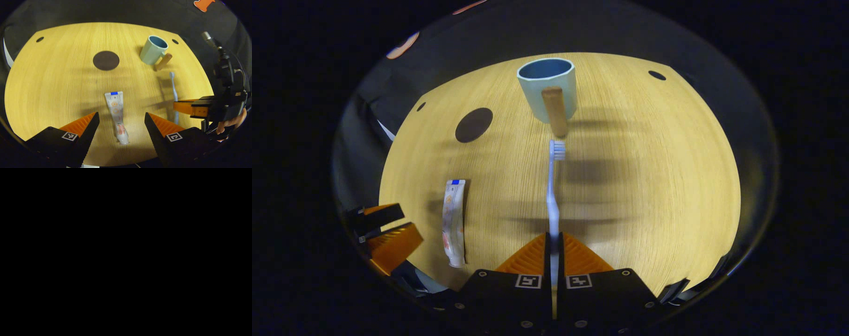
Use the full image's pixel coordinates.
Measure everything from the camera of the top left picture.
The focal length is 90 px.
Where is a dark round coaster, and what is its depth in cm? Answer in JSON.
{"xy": [106, 60], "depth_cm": 31.2}
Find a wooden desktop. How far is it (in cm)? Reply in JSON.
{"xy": [60, 85], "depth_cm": 23.0}
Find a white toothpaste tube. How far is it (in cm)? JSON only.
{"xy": [116, 116], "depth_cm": 21.0}
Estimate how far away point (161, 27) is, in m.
0.494
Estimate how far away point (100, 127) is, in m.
0.198
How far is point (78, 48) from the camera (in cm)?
31.9
